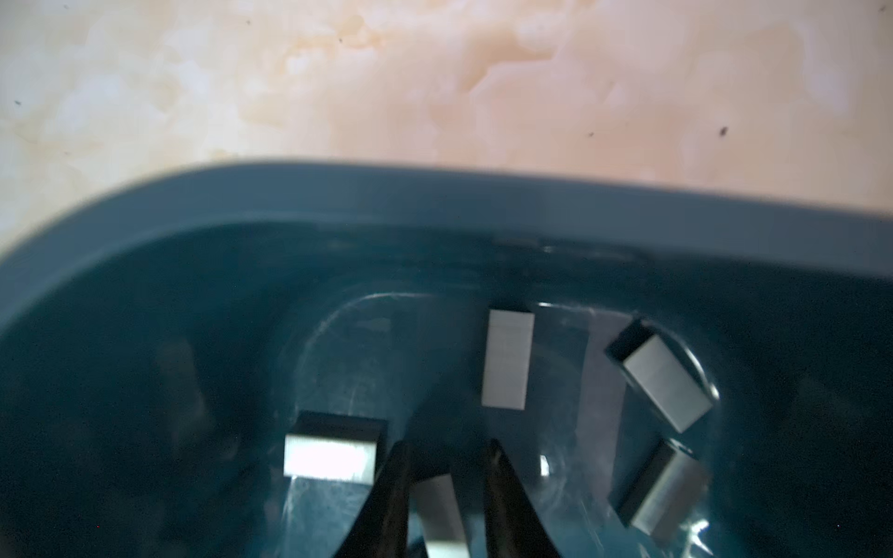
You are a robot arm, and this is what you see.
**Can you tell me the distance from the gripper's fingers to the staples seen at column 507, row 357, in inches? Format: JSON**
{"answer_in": 1.4}

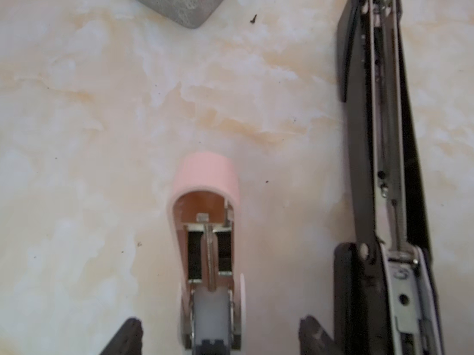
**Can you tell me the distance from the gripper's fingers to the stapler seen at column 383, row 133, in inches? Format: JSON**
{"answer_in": 4.2}

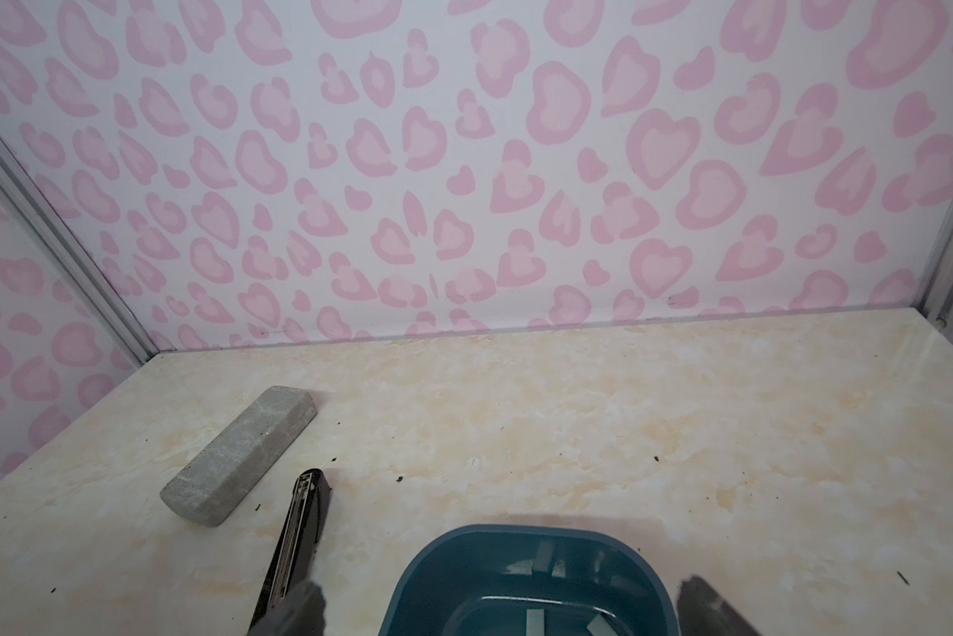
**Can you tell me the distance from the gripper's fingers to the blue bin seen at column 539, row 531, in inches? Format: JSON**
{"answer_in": 7.4}

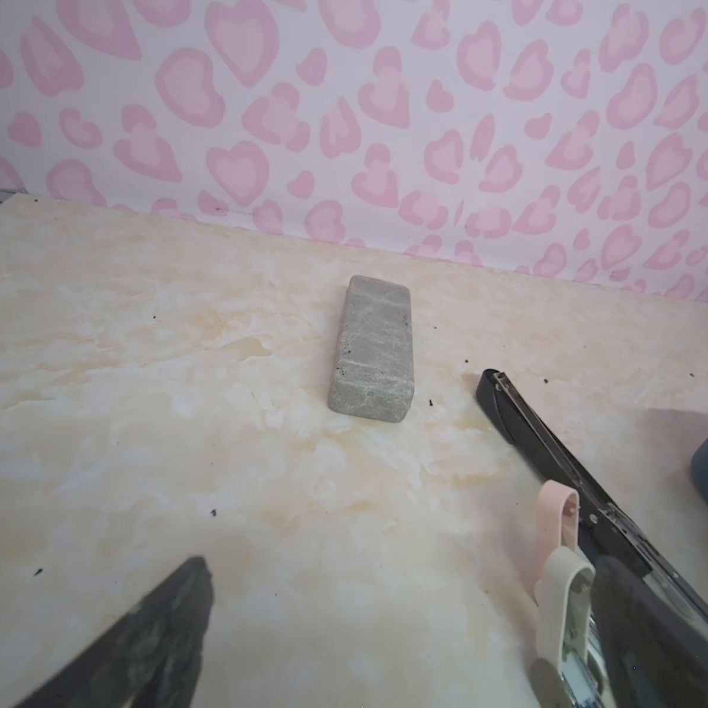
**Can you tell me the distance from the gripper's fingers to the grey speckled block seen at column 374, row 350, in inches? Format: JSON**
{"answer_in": 9.8}

